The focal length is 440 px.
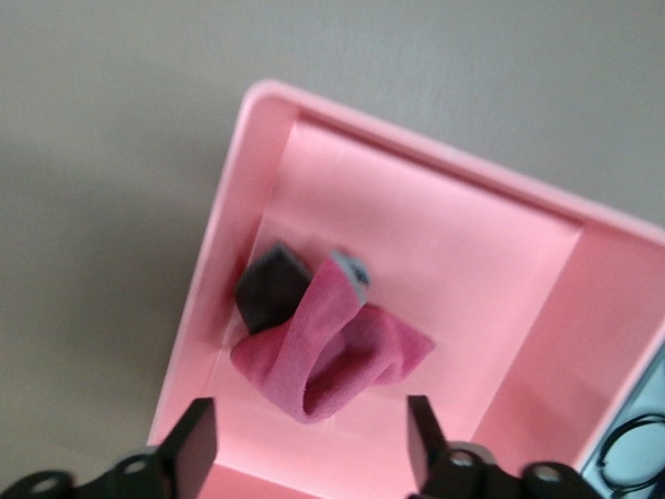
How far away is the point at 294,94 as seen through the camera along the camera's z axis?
212mm

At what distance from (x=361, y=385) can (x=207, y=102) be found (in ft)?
0.717

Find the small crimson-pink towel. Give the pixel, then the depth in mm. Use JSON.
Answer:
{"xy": [337, 358], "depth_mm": 289}

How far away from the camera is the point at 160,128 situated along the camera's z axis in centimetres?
31.1

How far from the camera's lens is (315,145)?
0.307 meters

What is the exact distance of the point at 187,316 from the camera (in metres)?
0.239

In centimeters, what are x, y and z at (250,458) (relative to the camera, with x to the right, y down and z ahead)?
(-7.1, 18.0, 37.4)

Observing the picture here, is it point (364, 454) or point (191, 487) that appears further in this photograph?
point (364, 454)

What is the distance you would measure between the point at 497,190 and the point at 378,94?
0.353ft

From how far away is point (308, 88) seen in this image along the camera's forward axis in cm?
29.8

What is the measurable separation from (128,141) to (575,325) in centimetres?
33.7

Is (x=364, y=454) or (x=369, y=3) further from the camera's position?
(x=364, y=454)

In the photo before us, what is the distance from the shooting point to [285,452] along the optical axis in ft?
1.215

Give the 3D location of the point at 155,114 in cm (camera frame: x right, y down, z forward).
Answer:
(-12.4, -9.5, 30.9)

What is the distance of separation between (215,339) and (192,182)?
11.6 cm

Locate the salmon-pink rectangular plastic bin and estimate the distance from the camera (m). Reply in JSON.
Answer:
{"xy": [610, 318], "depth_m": 0.260}

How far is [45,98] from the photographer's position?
0.310 meters

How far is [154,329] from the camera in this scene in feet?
1.154

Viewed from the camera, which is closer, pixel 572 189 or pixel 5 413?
pixel 572 189
